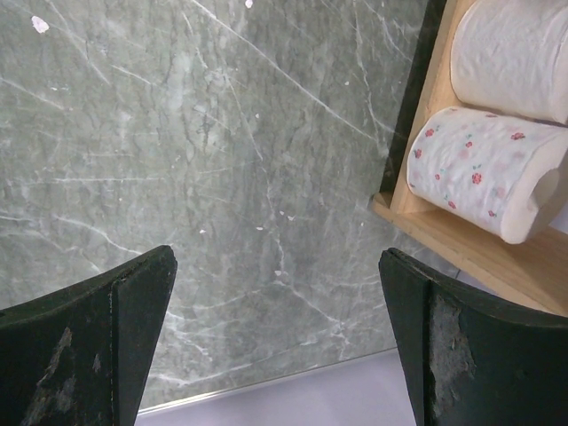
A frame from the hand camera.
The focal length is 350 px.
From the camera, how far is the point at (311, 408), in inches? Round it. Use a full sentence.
The point at (311, 408) lies at roughly 22 in from the camera.

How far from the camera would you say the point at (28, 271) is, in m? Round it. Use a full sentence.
The camera sees the point at (28, 271) at a depth of 0.31 m.

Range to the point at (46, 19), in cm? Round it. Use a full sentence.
From where the picture was taken, the point at (46, 19) is about 25 cm away.

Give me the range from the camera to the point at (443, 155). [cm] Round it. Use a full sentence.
The range from the camera to the point at (443, 155) is 33 cm.

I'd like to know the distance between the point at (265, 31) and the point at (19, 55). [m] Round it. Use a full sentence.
Measured in 3D, the distance from the point at (265, 31) to the point at (19, 55) is 0.19 m.

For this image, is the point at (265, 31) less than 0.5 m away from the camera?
yes

